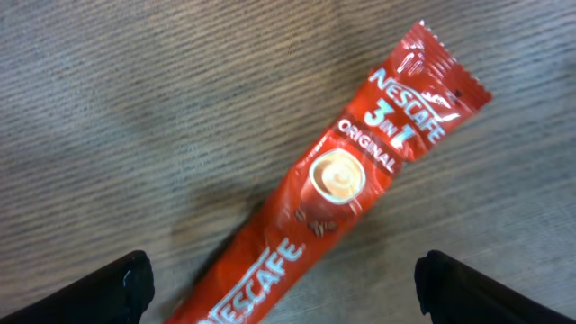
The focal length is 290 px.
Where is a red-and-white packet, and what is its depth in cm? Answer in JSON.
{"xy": [418, 95], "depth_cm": 8.6}
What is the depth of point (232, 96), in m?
0.103
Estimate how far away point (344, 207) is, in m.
0.095
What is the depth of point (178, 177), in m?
0.107
